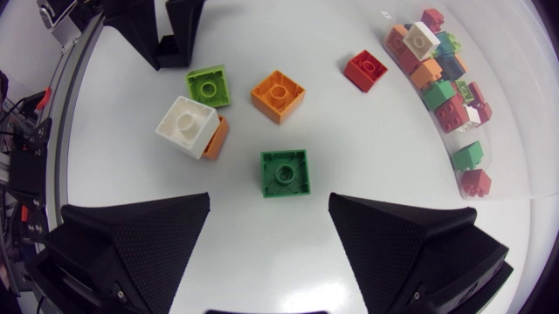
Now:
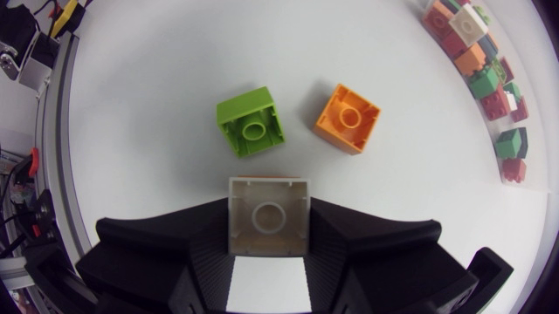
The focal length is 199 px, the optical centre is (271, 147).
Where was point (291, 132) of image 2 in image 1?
[237, 101]
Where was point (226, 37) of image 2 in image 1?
[215, 37]
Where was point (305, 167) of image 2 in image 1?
[240, 126]
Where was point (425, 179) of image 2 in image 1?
[353, 161]
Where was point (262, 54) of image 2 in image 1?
[235, 51]
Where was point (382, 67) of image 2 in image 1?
[325, 70]
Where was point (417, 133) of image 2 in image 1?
[347, 122]
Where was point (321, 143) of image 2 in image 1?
[257, 112]
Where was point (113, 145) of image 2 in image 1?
[114, 95]
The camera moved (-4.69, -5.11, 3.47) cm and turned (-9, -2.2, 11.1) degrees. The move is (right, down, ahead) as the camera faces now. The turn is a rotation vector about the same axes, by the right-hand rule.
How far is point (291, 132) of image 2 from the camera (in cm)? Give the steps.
Same point in image 1: (237, 101)
Lens distortion: small
Without the rotation = (237, 101) rotated by (9, 2.2, -11.1) degrees = (232, 74)
Parallax in x = 232 - 291 = -59 px
Pixels from centre = 232 - 271 = -39 px
Depth = (focal length * move right - pixels from centre * move ahead) / parallax = (199 * (-4.69) - (-39) * 3.47) / (-59) = (-933.31 - (-135.33)) / (-59) = -797.98 / (-59) = 13.5 cm
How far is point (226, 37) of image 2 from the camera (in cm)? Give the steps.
Same point in image 1: (215, 37)
Lens distortion: too large to triangulate
Depth by eye: about 14.7 cm
